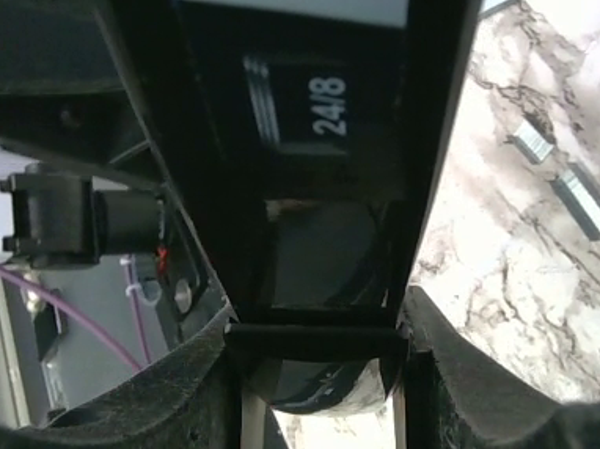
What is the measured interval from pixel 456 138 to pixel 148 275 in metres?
0.43

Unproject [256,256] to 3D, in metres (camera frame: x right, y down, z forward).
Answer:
(-0.007, 0.005, 0.098)

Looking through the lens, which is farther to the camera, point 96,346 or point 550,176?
point 96,346

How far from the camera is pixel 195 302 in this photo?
57.1 cm

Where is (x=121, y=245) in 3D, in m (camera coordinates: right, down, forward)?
(-0.164, 0.019, 0.592)

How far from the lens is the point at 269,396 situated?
113mm

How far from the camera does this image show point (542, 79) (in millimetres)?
274

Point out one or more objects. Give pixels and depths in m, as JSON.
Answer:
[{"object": "stapler", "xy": [311, 104], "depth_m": 0.068}]

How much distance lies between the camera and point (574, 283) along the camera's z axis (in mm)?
265

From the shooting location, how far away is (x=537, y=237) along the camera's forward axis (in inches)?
11.02

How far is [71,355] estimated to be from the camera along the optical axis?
2.981 feet

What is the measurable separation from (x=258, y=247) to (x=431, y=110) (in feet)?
0.12

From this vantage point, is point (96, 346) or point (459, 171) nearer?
point (459, 171)

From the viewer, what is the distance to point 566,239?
26.8cm

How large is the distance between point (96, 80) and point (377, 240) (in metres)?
0.07

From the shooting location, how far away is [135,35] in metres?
0.06

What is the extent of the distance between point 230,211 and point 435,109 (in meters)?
0.03

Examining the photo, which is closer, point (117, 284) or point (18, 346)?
point (117, 284)
